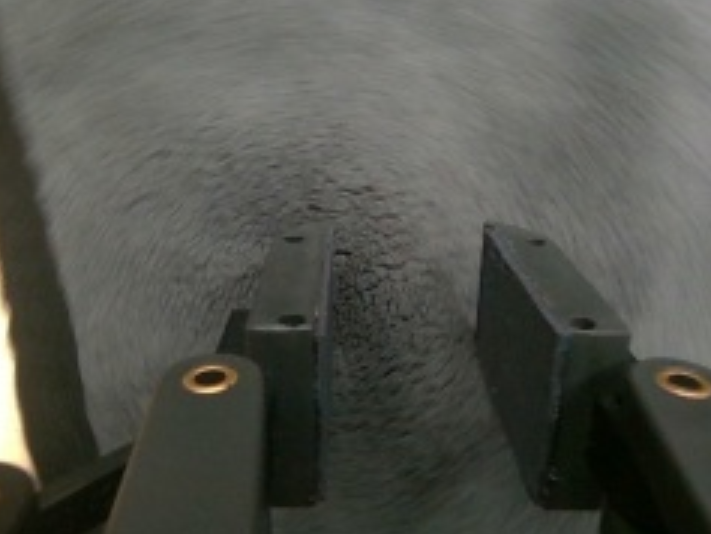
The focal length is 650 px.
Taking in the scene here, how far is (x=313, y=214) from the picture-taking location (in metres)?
0.12

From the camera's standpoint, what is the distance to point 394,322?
4.43 inches

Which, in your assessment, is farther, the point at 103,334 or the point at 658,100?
the point at 658,100

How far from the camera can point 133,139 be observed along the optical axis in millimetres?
120

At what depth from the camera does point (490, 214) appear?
124 millimetres

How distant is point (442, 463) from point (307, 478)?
0.03 meters

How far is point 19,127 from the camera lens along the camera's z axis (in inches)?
4.62

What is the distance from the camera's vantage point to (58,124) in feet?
0.39

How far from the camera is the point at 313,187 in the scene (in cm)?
11.9

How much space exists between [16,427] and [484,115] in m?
0.10

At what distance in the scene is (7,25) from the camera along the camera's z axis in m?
0.13

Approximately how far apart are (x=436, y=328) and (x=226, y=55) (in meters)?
0.07

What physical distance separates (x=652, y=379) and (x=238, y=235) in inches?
2.79

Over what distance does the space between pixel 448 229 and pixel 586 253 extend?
0.03 m

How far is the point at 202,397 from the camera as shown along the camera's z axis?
0.219 feet

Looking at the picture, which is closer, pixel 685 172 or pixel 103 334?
pixel 103 334

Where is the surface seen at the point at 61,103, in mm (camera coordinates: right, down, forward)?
(-56, -31, 122)

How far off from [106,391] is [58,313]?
0.050 feet

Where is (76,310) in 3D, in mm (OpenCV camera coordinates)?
(-46, 7, 106)

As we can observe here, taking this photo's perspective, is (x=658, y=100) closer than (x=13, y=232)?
No

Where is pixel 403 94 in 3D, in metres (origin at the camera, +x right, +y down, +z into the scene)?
(0.010, -0.036, 0.132)
